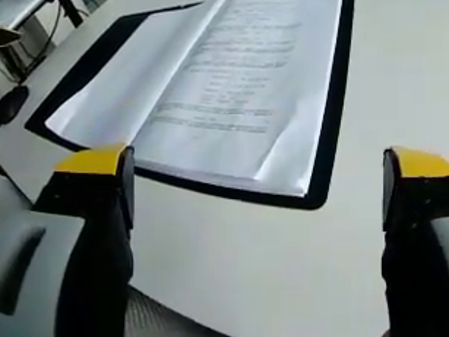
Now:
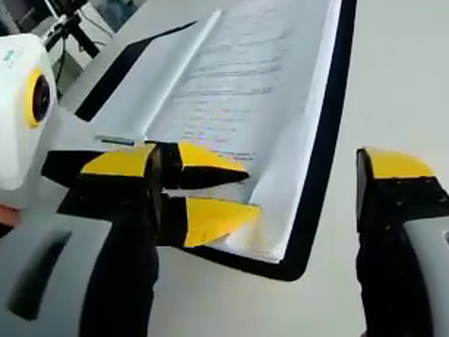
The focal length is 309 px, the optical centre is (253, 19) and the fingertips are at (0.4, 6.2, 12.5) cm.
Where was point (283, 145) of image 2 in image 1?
[301, 108]
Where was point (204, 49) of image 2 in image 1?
[214, 26]
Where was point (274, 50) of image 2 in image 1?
[285, 35]
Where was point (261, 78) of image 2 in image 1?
[274, 55]
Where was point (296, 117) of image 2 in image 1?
[311, 90]
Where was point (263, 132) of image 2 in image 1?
[281, 97]
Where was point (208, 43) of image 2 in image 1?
[218, 22]
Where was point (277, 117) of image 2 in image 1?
[293, 87]
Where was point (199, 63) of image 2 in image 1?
[211, 38]
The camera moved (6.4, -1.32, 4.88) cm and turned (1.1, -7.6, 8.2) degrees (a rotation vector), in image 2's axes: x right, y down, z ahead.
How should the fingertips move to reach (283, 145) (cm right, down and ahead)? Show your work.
Match in image 1: (301, 108)
Lens distortion: small
With the camera's turn undone = (301, 108) rotated by (-1.1, 7.6, -8.2) degrees = (358, 106)
Parallax in x = 358 - 283 = 75 px
Pixels from centre = 358 - 253 = 105 px
Depth = (focal length · move right - pixels from centre · move ahead) / parallax = (309 · 6.4 - 105 · 4.88) / 75 = (1977.6 - 512.4) / 75 = 1465.2 / 75 = 19.5 cm
Right of the camera ≈ 2.0 cm
Down from the camera ≈ 8.5 cm
From the fingertips = (right, down, depth) - fingertips = (2.0, 8.5, 19.5) - (0.4, 6.2, 12.5) = (1.6, 2.3, 7.0) cm
Between the fingers? no
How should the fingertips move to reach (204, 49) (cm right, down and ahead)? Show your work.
Match in image 1: (214, 26)
Lens distortion: small
With the camera's turn undone = (214, 26) rotated by (-1.1, 7.6, -8.2) degrees = (257, 34)
Parallax in x = 257 - 204 = 53 px
Pixels from centre = 257 - 253 = 4 px
Depth = (focal length · move right - pixels from centre · move ahead) / parallax = (309 · 6.4 - 4 · 4.88) / 53 = (1977.6 - 19.52) / 53 = 1958.08 / 53 = 36.9 cm
Right of the camera = (x - centre x) · depth / focal length = (204 - 253) · 36.9 / 309 = -5.9 cm
Down from the camera = (y - centre y) · depth / focal length = (49 - 19) · 36.9 / 309 = 3.6 cm
From the fingertips = (right, down, depth) - fingertips = (-5.9, 3.6, 36.9) - (0.4, 6.2, 12.5) = (-6.3, -2.6, 24.4) cm
Between the fingers? no
